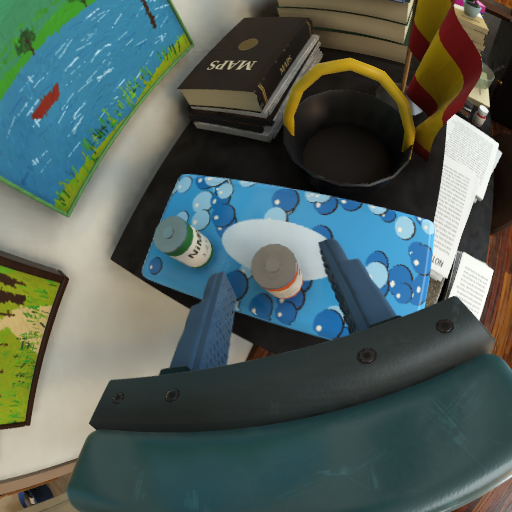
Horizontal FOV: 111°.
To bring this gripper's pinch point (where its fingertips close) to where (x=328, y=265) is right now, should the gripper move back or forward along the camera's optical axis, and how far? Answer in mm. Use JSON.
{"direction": "back", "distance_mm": 32}

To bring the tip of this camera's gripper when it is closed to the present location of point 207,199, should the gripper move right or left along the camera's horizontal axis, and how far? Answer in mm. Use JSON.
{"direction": "left", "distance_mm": 54}

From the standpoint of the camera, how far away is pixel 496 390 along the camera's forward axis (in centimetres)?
3.0

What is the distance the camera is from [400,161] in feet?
0.682

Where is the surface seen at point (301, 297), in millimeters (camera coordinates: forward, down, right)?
(186, 30, 32)

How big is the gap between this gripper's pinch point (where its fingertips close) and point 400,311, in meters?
0.096

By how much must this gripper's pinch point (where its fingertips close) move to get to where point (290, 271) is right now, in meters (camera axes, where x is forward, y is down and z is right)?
(-0.008, 0.000, 0.008)

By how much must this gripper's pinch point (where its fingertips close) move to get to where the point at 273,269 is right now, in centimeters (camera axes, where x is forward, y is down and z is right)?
(-0.8, -0.1, -0.2)

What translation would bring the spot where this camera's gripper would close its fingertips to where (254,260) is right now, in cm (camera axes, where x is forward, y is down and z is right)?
(-0.1, -0.6, -1.2)

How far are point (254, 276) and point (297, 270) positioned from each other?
25 mm

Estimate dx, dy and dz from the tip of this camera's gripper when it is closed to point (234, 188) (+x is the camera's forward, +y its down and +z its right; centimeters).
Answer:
(7.2, -6.7, -3.0)

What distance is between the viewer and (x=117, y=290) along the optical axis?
349 millimetres

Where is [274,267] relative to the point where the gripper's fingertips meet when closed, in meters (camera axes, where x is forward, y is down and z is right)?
(-0.007, -0.002, -0.001)

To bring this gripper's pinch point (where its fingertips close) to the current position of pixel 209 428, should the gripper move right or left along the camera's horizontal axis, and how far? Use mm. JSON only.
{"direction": "left", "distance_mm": 22}

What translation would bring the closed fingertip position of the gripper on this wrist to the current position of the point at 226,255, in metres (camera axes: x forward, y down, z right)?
(0.057, -0.009, -0.035)

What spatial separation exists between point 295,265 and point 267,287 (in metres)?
0.020

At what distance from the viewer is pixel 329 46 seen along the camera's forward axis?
0.310 m

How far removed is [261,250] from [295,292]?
0.046 metres

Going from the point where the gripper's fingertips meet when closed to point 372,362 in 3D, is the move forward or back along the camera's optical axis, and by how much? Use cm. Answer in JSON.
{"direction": "back", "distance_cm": 10.1}

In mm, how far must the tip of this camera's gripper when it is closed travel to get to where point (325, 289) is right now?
51
